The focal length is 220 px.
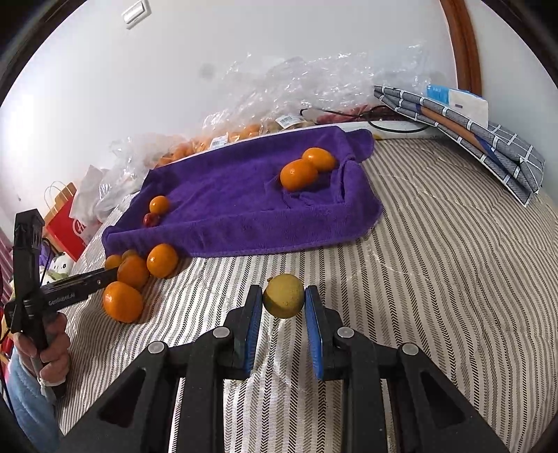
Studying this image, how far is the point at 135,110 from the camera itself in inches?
17.15

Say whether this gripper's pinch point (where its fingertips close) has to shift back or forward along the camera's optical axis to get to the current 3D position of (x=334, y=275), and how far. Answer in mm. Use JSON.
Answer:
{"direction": "forward", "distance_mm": 25}

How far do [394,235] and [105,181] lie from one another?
52.2 cm

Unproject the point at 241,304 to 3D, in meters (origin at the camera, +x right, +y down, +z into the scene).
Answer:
(-0.032, 0.051, 0.156)

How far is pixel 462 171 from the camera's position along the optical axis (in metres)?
0.20

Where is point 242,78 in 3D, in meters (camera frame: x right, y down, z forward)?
(-0.095, -0.369, 0.395)

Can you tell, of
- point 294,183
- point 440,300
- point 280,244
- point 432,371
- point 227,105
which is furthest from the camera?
point 227,105

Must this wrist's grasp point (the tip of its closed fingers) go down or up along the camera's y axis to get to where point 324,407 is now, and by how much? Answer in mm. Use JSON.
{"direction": "down", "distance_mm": 58}

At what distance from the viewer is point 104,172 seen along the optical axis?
48.4 cm

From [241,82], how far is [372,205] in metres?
0.44

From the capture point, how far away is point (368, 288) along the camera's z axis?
0.455ft

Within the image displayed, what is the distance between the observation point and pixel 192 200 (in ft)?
0.97

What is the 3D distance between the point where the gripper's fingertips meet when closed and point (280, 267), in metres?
0.05

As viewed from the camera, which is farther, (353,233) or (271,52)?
(271,52)

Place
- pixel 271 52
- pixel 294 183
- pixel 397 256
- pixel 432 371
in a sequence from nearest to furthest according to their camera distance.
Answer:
1. pixel 432 371
2. pixel 397 256
3. pixel 294 183
4. pixel 271 52

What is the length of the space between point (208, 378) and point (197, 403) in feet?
0.03

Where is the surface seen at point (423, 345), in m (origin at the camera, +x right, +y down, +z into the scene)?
(0.084, 0.066, 0.097)

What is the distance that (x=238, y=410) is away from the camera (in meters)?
0.10

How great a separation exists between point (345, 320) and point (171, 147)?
20.30 inches

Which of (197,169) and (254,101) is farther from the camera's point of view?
(254,101)

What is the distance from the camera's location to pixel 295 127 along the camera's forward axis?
0.35 metres

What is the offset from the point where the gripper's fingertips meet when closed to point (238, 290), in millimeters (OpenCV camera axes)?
(-37, 7, 37)

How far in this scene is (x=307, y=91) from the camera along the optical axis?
36.9 centimetres

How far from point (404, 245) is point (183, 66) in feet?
1.95

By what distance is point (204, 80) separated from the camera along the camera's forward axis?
398mm

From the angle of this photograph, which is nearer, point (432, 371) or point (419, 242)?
point (432, 371)

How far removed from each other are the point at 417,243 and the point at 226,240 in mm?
165
